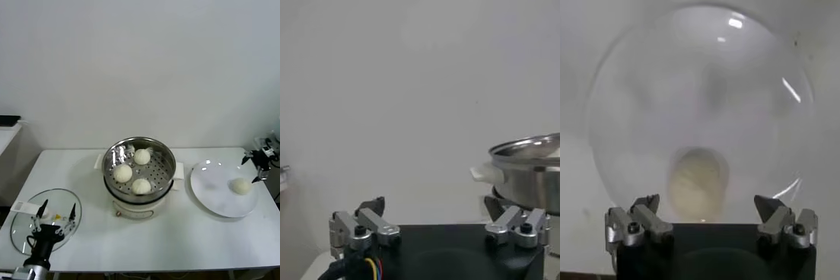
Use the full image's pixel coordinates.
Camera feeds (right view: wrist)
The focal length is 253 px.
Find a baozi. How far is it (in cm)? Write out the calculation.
Pixel: (697, 183)
Endpoints: (668, 185), (725, 185)
Span in pixels = 725 − 668 = 57 px
Actual span ≈ 8.0 cm
Depth = focal length × actual span / span in pixels = 253 × 8.0 / 57 = 35.5 cm
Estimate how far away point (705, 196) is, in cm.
34.2
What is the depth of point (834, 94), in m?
0.383
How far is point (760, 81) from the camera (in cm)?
36.2
